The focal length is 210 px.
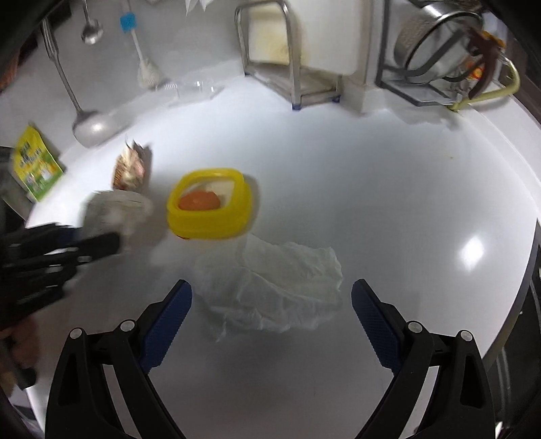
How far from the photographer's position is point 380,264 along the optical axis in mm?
143

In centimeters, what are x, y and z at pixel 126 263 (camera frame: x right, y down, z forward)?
(-13.9, 3.2, 16.2)

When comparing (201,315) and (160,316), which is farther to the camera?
(201,315)

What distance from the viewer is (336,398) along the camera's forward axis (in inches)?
3.92

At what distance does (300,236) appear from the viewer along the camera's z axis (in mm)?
160

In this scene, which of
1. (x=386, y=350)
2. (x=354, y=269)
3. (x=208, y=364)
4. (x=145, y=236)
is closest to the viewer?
(x=386, y=350)

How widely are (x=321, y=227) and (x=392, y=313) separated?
9.7 centimetres

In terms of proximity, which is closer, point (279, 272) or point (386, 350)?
point (386, 350)

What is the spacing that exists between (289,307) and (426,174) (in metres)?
0.210

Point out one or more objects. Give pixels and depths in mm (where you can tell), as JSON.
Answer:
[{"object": "crumpled white tissue", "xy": [274, 287], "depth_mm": 120}, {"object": "yellow lid", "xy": [207, 224], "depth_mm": 153}, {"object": "dish rack", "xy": [436, 57]}]

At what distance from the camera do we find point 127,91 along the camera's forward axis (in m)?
0.271

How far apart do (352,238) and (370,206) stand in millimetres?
38

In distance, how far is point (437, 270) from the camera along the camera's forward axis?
0.434 feet

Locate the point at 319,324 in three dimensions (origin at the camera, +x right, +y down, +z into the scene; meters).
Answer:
(0.032, 0.063, 0.127)

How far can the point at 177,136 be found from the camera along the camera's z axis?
25.3 centimetres

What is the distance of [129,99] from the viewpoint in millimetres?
288

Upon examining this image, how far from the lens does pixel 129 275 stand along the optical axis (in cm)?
15.6

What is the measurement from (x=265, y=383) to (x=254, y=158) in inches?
7.95
